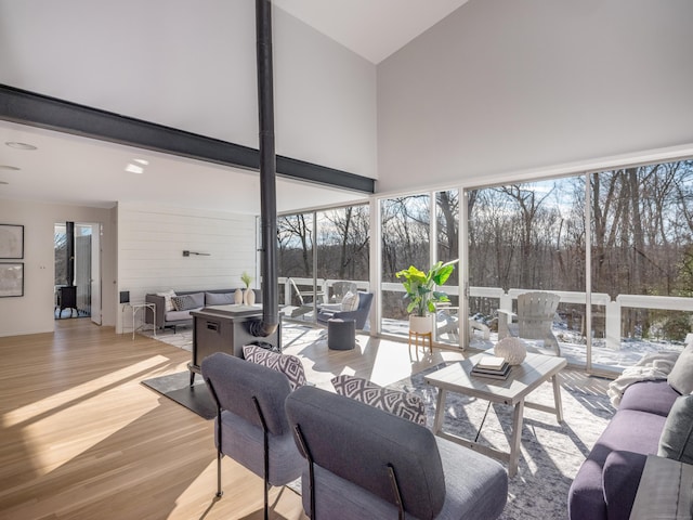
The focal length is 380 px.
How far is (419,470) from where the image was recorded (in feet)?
3.92

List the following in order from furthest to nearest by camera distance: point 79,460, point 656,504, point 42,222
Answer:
point 42,222 > point 79,460 > point 656,504

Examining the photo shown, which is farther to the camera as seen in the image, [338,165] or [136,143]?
[338,165]

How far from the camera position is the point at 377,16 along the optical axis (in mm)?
5500

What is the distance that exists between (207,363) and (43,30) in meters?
3.06

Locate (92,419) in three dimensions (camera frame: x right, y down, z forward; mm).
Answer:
(-2261, 1422, 3375)

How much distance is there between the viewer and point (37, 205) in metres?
7.50

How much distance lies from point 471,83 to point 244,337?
460 centimetres

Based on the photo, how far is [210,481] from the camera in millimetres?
2418

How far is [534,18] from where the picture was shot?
4.78 m

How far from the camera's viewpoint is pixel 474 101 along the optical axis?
5367 millimetres

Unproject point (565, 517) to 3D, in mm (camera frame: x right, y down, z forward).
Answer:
(1150, 1349, 1988)

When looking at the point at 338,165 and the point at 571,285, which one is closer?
the point at 571,285

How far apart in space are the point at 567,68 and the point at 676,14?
99cm

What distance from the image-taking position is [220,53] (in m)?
4.25

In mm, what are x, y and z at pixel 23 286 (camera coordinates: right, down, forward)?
(-6229, 511, 7305)

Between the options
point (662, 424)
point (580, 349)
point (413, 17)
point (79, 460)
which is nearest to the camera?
point (662, 424)

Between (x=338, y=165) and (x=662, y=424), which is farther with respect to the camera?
(x=338, y=165)

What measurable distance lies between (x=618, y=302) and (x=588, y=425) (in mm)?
1856

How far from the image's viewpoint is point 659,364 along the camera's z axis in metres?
2.95

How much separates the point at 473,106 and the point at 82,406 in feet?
19.4

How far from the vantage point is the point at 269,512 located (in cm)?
211

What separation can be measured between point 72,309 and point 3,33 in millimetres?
8811
